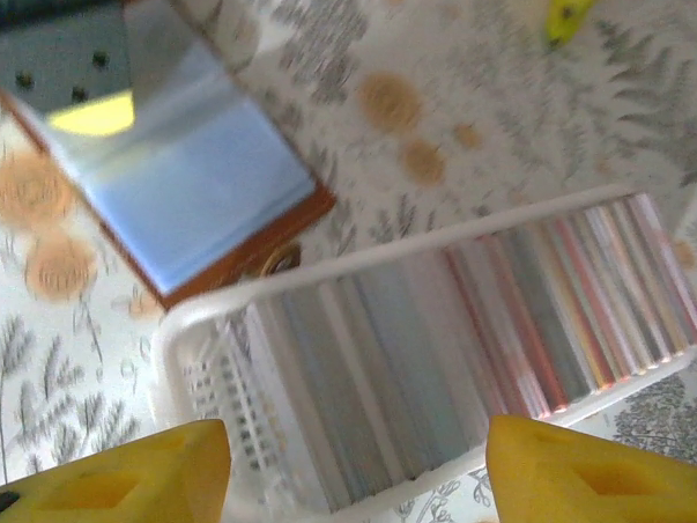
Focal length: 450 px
### Is the cards seen at [477, 337] less than 10 centimetres out from the lens?
no

### Where in the image do you see the tray, and how far from the camera (in cm)?
[327, 267], 20.1 centimetres

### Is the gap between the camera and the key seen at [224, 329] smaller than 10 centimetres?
not found

### Does this frame include the open holder?
yes

